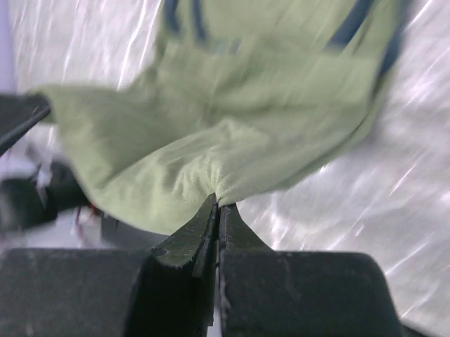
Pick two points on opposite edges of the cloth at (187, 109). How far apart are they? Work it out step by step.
Actual size ≈ 28.2 cm
Endpoints: (68, 156), (398, 26)
Size in the image = √((398 − 68)² + (156 − 26)²) = 355 px
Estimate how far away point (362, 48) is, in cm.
23.3
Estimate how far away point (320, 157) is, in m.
0.23
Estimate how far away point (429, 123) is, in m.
0.22
